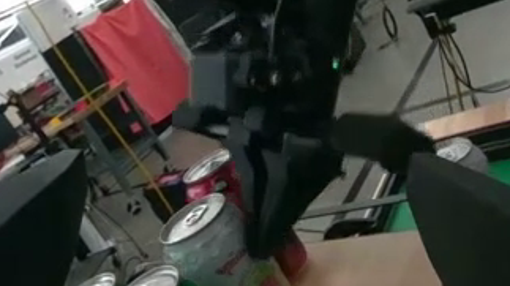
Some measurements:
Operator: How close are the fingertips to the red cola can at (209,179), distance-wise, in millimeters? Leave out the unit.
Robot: 324
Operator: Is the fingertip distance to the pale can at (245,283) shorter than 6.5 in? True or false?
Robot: false
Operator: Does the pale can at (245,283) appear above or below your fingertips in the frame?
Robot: below
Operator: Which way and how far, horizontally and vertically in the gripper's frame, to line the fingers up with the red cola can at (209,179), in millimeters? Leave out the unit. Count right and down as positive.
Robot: [-5, 166]
